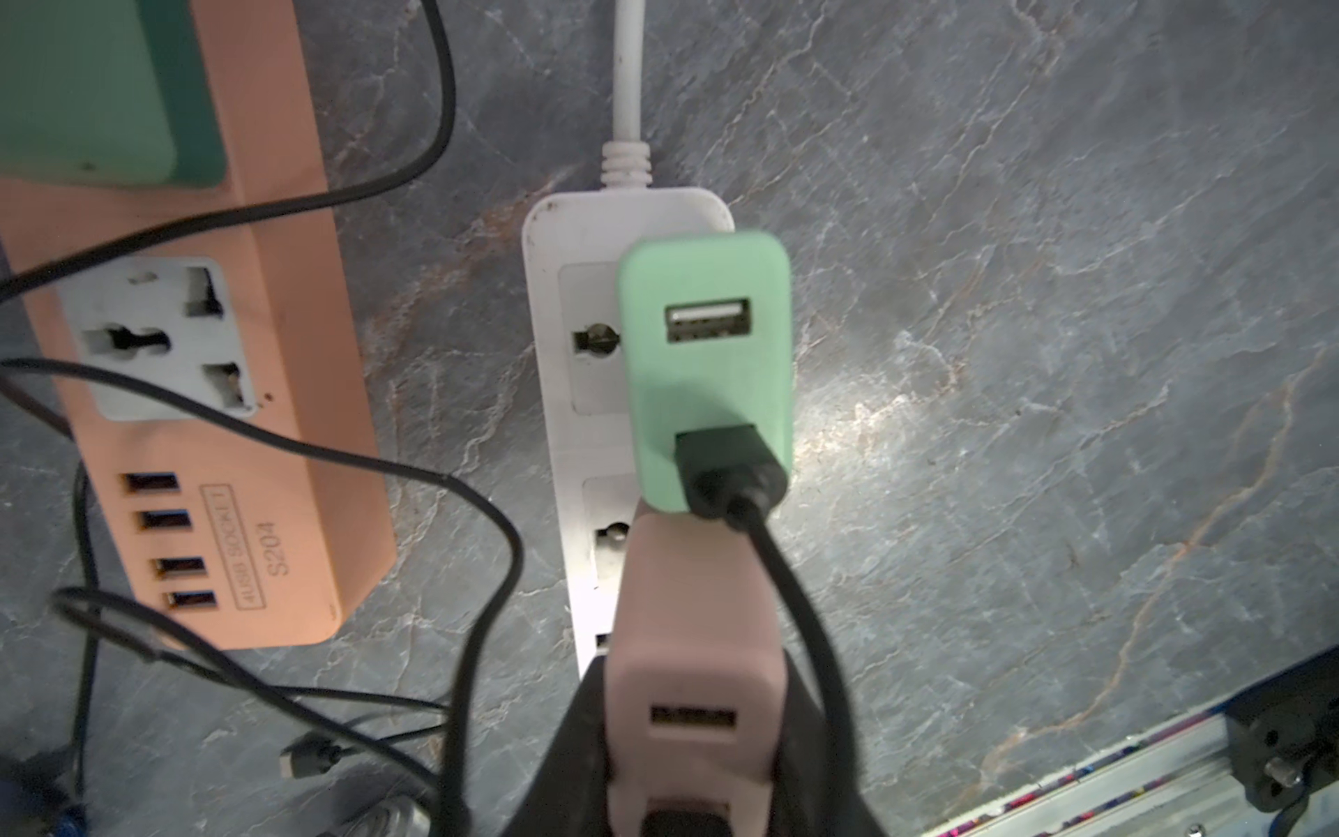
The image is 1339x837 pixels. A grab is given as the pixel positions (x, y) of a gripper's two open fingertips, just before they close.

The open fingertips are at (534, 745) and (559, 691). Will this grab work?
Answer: No

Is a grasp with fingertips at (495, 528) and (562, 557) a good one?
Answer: No

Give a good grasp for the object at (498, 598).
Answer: [[453, 605], [518, 635]]

